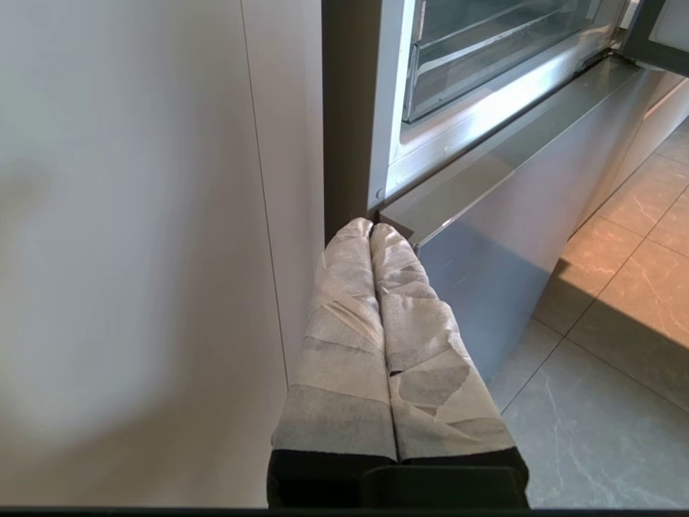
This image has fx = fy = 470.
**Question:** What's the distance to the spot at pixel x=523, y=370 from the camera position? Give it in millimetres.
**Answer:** 1274 mm

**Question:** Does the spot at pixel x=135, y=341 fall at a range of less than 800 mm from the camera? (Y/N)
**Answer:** Y

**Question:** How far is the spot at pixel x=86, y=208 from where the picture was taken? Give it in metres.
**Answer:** 0.260 m

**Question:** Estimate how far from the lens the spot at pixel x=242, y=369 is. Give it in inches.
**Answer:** 18.7 in

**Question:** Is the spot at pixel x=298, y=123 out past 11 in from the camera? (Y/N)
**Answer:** Y

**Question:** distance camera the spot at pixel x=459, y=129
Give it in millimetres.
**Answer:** 530 mm

